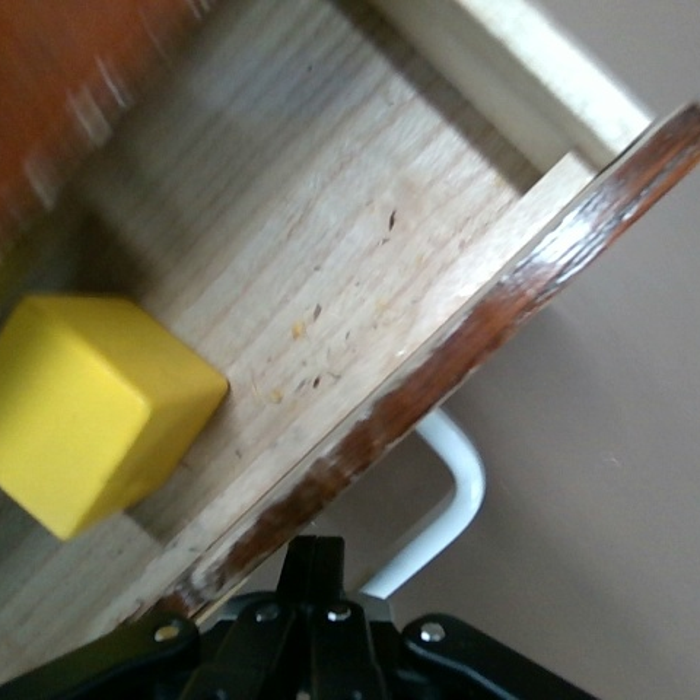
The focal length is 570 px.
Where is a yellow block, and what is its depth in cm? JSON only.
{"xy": [83, 407], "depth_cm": 13.5}
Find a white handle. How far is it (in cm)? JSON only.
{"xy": [467, 495], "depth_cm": 22.5}
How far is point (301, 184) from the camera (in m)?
0.167
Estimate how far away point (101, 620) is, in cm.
17.3
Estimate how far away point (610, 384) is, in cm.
28.3
